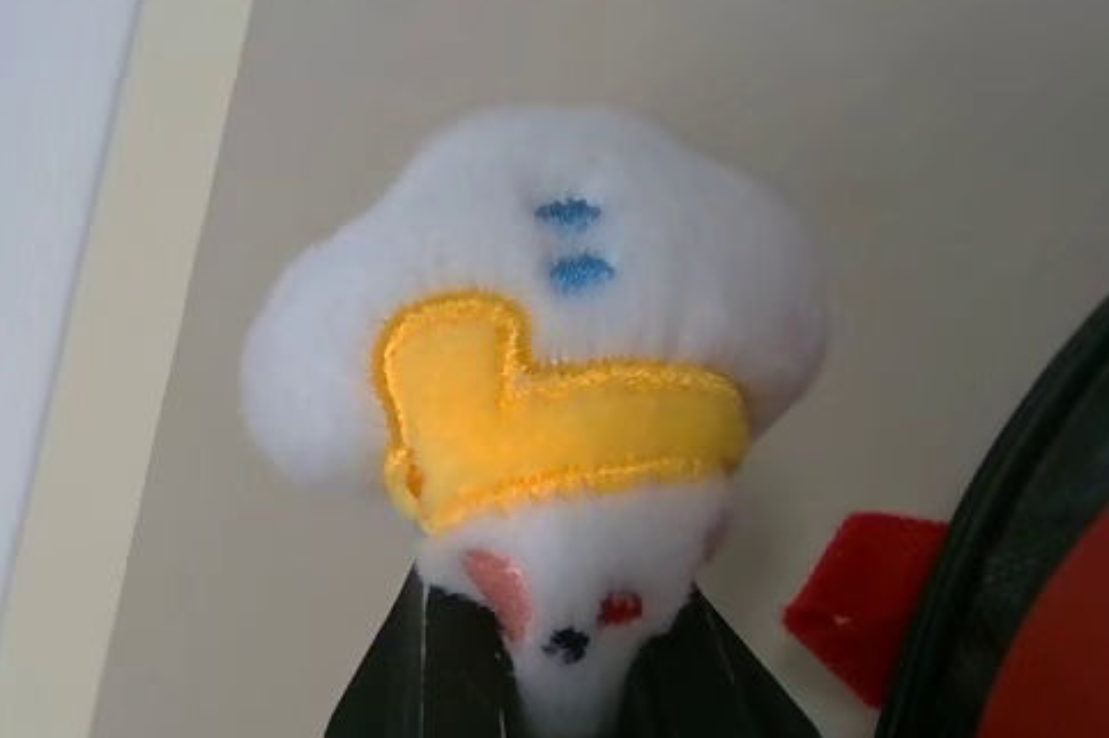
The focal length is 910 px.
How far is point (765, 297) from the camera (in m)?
0.073
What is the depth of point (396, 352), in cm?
7.2
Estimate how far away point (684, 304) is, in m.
0.070
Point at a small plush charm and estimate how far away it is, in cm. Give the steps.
Pixel: (546, 346)
Opposite edges: (263, 312), (716, 543)
Apparent size = √((716 - 263)² + (543 - 312)²) = 508 px
Real size ≈ 4.2 cm
Distance = focal length × real size / apparent size = 910 × 4.2 / 508 = 7.5 cm
